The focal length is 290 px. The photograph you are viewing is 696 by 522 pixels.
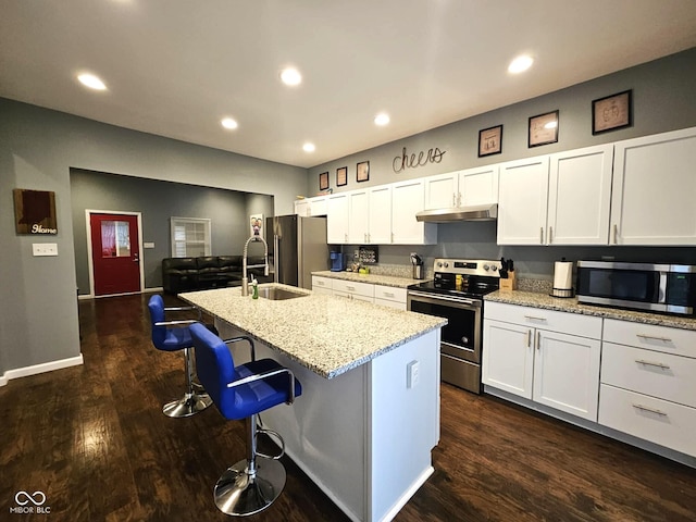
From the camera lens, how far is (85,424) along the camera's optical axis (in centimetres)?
214

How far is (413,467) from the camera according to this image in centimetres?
157

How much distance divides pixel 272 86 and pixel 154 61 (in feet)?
2.73

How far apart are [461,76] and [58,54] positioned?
2940 millimetres

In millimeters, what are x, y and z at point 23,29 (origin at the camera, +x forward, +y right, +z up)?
(1783, -1993, 1419)

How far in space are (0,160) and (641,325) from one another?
5272 millimetres

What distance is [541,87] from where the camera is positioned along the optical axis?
2484mm

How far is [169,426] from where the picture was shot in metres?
2.13

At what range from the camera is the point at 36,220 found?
2861 mm

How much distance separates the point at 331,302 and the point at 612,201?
217 cm

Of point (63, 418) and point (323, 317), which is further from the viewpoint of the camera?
point (63, 418)

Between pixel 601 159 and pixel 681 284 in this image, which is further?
pixel 601 159

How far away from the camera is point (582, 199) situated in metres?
2.22

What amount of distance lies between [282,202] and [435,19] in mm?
3545

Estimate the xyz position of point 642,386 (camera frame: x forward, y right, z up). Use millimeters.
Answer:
(1811, 1834, -783)

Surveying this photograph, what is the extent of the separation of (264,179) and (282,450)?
3.80 meters

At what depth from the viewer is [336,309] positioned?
201 cm

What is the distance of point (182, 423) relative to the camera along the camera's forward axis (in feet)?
7.15

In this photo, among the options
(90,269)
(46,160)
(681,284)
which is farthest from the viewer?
(90,269)

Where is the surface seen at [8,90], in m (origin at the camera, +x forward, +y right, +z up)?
(2.52, -2.95, 1.48)

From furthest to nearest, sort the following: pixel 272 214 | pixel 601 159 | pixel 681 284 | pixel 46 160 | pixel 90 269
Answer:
pixel 90 269
pixel 272 214
pixel 46 160
pixel 601 159
pixel 681 284

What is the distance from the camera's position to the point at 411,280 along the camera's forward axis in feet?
11.6

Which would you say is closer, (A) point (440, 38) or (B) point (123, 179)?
(A) point (440, 38)
